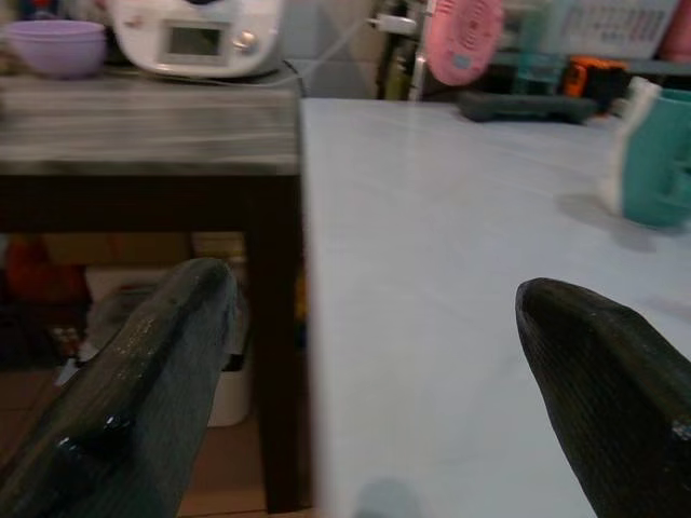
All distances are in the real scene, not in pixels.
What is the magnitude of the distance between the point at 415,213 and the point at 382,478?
231 mm

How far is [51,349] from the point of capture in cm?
109.0

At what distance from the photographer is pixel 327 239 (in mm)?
303

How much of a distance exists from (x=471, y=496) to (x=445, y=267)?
6.06 inches

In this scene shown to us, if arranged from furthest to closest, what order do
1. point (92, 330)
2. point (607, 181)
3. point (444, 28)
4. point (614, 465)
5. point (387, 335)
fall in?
point (92, 330), point (444, 28), point (607, 181), point (387, 335), point (614, 465)

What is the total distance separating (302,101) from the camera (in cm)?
71.3

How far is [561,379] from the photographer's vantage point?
82mm

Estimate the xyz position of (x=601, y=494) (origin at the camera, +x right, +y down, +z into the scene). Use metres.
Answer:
(0.041, 0.039, 0.071)

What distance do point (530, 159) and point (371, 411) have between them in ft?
1.35

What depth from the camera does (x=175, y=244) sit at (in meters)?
0.98

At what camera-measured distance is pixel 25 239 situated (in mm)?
959

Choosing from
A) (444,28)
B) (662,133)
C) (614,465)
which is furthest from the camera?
(444,28)

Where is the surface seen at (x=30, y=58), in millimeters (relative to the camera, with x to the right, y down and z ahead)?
(-543, -334, 736)

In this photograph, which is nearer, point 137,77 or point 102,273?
point 137,77

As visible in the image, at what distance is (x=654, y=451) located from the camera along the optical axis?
60 mm

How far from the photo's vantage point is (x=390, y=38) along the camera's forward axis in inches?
33.79

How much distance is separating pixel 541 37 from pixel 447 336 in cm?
69.7

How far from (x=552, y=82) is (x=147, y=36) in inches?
27.23

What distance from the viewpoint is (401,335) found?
219 millimetres

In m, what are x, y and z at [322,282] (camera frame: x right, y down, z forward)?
(-0.017, 0.015, 0.257)

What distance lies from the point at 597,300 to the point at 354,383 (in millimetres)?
126

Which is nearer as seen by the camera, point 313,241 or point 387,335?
point 387,335

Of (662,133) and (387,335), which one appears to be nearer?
(387,335)
